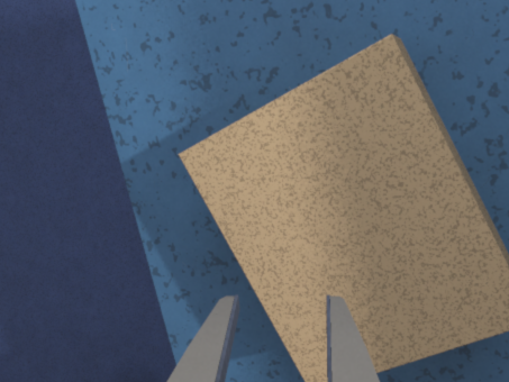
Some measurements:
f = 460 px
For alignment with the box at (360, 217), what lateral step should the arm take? 30 millimeters right
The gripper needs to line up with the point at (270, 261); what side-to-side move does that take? 18 millimeters left
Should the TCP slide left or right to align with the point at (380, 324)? right
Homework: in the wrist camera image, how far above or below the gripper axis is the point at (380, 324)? 102 millimeters down
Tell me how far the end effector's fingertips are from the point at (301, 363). about 160 millimeters
